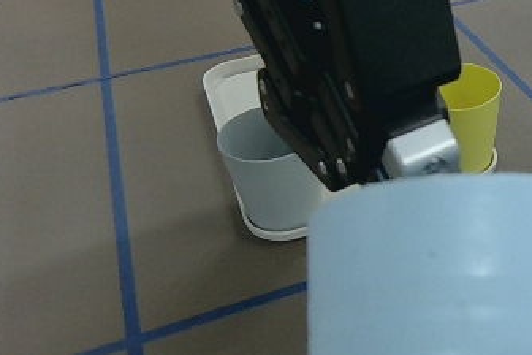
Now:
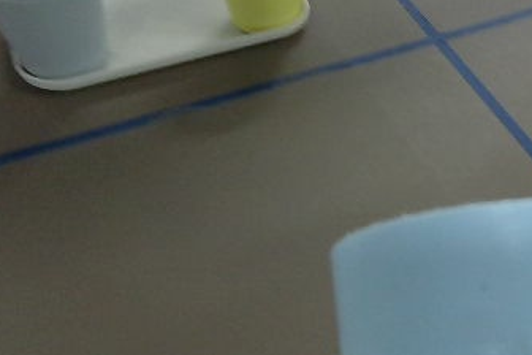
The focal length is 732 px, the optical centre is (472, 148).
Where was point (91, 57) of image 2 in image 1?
[308, 211]
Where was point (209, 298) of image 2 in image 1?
out of view
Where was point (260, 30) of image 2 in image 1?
hidden
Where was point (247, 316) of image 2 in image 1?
out of view
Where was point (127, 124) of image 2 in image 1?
hidden
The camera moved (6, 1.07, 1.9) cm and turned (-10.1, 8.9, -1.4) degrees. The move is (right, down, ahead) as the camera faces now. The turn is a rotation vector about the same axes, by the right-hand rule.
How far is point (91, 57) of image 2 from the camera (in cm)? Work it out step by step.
Same point in image 1: (308, 211)
Lens distortion: small
With the camera's turn undone = (308, 211) rotated by (10.1, -8.9, 1.4) degrees = (183, 76)
Parallax in x = 183 − 91 = 92 px
Pixels from centre = 183 − 472 = -289 px
Depth = (focal length × move right − pixels from centre × move ahead) ÷ parallax = (732 × 6 − (-289) × 1.9) ÷ 92 = (4392 − (-549.1)) ÷ 92 = 4941.1 ÷ 92 = 53.7 cm
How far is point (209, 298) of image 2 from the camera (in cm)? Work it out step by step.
Same point in image 1: out of view, so can't triangulate
Depth by eye ≈ 42.6 cm
